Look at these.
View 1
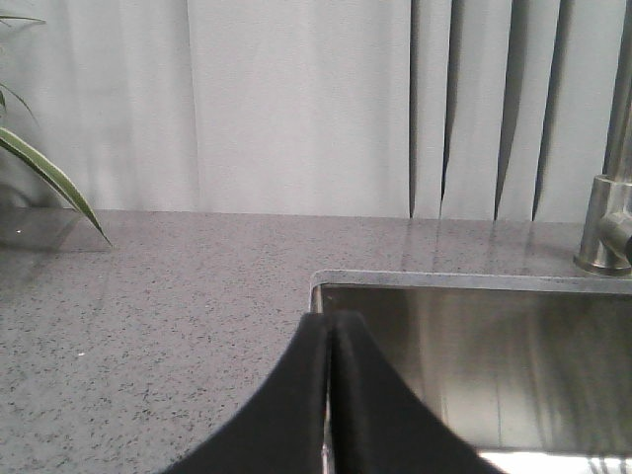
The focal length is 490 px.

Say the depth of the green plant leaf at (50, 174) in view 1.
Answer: About 460 mm.
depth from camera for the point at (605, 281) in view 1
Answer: The depth is 480 mm.
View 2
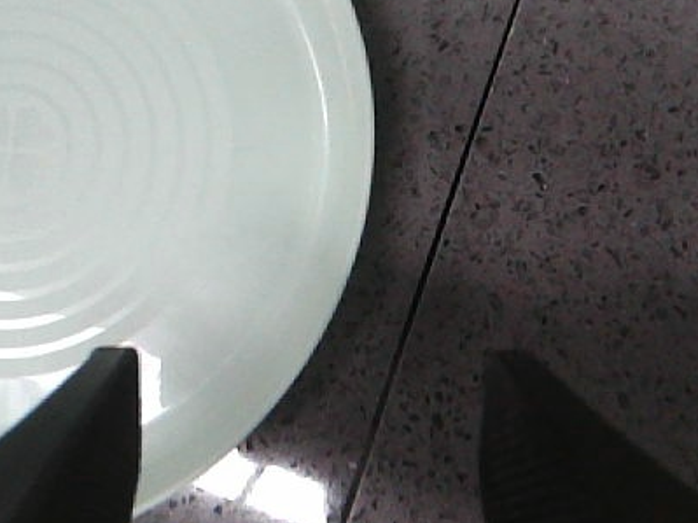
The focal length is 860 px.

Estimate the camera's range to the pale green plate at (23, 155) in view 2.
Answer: Close to 224 mm.
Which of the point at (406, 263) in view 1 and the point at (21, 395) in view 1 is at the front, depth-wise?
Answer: The closer one is the point at (21, 395) in view 1.
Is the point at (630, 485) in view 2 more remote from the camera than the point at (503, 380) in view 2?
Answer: Nope
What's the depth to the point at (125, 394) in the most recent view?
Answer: That's 105 mm.
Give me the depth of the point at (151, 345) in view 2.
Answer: Somewhere near 219 mm.
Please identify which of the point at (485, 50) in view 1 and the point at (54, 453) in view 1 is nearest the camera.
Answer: The point at (54, 453) in view 1 is closest.
